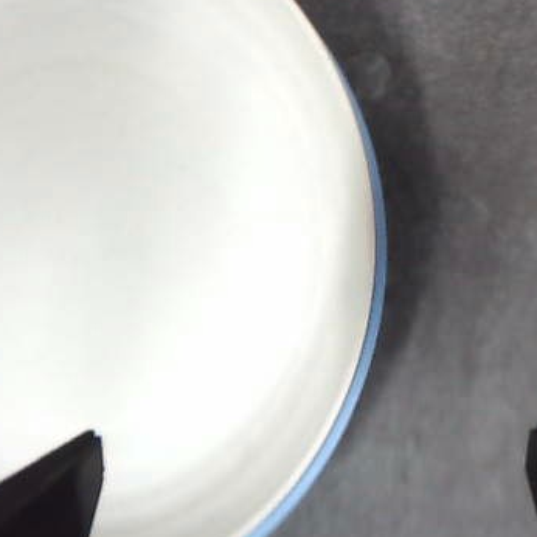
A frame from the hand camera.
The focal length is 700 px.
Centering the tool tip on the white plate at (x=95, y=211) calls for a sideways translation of 7 centimetres left.
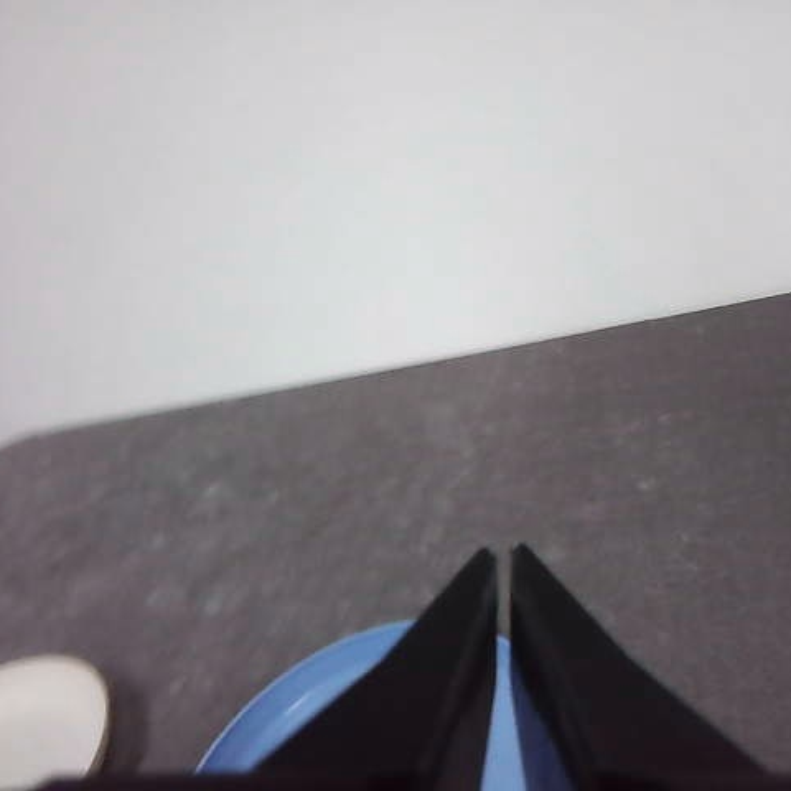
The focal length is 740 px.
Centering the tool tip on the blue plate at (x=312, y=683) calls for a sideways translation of 11 centimetres left.
